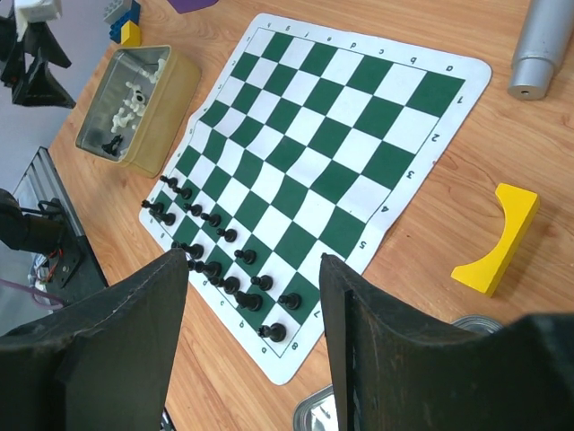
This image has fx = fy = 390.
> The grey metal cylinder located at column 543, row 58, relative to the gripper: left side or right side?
right
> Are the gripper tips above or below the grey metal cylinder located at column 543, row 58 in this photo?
Below.
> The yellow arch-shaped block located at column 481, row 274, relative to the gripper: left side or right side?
right
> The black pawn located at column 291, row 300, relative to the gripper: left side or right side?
right
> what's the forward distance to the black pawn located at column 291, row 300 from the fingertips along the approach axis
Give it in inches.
3.4
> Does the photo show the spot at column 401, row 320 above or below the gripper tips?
Below.
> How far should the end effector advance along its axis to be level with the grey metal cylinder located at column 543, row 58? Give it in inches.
7.0
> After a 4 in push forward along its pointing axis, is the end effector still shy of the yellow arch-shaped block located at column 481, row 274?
No.
